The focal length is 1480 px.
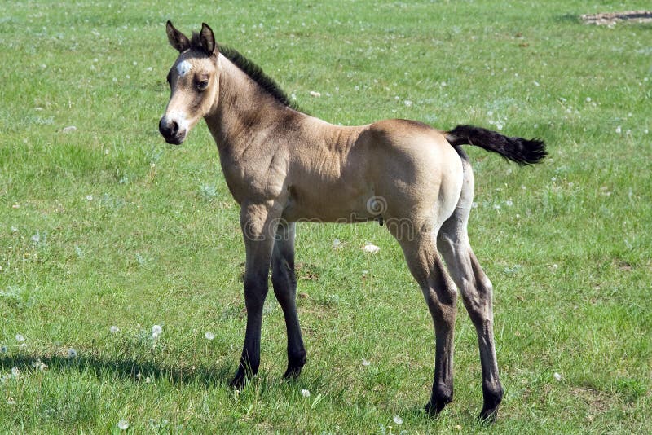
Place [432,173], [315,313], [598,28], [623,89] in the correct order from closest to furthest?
[432,173]
[315,313]
[623,89]
[598,28]

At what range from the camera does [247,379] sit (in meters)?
10.4

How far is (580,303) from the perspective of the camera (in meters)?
14.0

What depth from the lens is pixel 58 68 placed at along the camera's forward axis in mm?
26297

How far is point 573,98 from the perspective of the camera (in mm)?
26906

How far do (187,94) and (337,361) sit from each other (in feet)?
8.75

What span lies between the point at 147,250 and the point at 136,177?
2.94 metres

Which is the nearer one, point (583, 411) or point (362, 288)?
point (583, 411)

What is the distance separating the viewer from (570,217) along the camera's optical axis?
17594mm

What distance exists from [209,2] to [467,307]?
36.7 metres

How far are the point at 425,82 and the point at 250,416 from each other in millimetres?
19289

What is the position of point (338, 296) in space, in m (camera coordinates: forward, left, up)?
(14.19, -0.12, -0.75)

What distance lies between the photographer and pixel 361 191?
10203mm

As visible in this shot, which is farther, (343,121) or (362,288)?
(343,121)

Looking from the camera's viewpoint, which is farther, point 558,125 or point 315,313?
point 558,125

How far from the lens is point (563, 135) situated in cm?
2248

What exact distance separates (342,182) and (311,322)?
323 centimetres

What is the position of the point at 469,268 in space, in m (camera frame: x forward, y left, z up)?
(10.45, -1.01, -0.36)

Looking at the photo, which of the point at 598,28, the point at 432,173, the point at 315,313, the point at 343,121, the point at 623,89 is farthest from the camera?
the point at 598,28

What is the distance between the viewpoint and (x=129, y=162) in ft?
60.8

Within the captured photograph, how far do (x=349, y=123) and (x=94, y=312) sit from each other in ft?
31.6

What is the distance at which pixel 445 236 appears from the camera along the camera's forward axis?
34.5ft

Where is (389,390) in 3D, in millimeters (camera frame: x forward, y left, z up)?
(10922, -465, -1275)
